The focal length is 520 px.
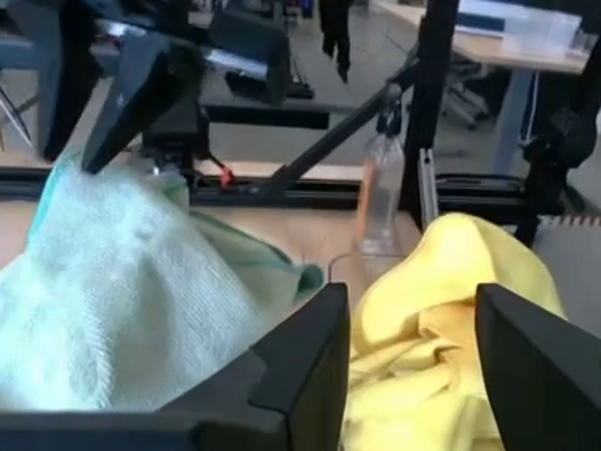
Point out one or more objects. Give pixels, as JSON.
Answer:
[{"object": "clear bottle", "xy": [379, 194]}]

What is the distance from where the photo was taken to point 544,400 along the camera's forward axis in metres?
0.071

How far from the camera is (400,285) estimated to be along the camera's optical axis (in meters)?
0.374

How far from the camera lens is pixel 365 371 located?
14.02 inches

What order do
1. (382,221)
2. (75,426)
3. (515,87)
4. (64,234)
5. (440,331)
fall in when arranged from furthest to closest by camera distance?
(515,87) > (382,221) > (440,331) > (64,234) > (75,426)

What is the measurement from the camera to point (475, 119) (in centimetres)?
377.0

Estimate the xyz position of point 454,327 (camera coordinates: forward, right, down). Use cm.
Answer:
(34.0, 10.4, 6.8)

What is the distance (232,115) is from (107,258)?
0.865 meters

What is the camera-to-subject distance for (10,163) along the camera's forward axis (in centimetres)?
84.6

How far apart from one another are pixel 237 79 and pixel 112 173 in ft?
0.288

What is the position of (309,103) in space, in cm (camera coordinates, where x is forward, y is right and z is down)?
(112.9, 2.2, -26.6)

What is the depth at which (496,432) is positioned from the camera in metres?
0.355

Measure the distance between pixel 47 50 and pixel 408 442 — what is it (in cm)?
30.1

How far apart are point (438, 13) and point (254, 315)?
0.558 meters

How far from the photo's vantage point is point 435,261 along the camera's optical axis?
362 millimetres

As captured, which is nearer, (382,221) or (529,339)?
(529,339)

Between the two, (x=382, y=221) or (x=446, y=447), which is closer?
(x=446, y=447)

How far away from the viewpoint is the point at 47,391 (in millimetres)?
302
